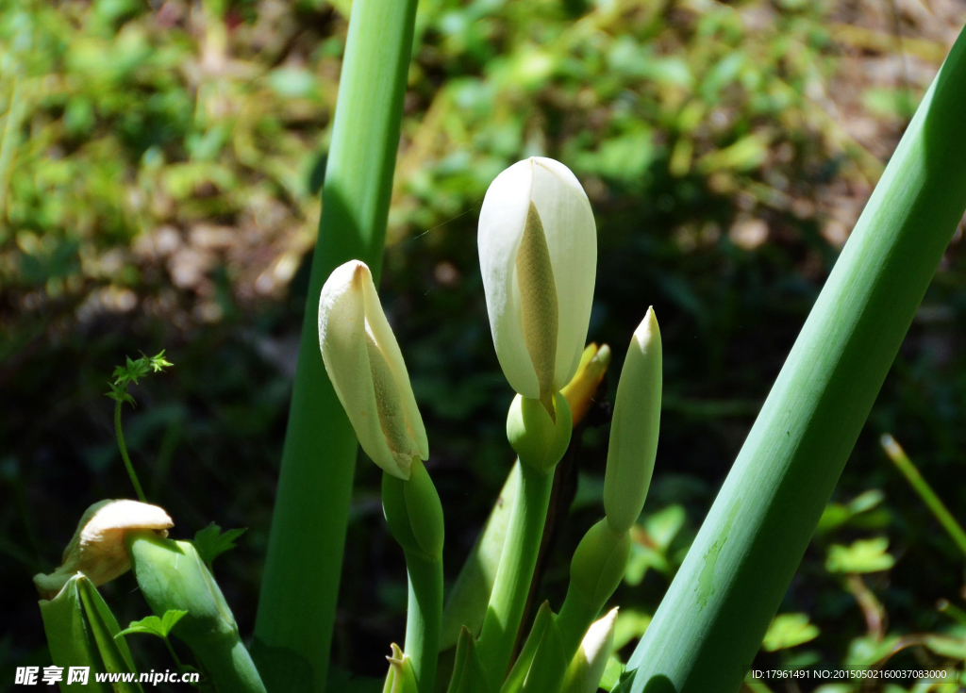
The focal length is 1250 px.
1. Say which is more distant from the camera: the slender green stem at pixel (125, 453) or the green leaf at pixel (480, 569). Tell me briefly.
The green leaf lies farther out.
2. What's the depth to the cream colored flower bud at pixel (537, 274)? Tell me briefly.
Its depth is about 49.3cm.
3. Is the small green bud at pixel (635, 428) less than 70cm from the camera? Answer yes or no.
yes
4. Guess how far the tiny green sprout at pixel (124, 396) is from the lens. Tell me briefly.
About 51.7cm from the camera.
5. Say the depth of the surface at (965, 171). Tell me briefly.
It's 49.4cm away.
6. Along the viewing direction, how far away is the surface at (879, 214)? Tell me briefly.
Looks like 50.2cm.
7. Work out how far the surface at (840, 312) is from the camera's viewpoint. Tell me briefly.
Roughly 50.3cm from the viewpoint.
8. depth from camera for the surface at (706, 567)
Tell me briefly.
Roughly 52.7cm.
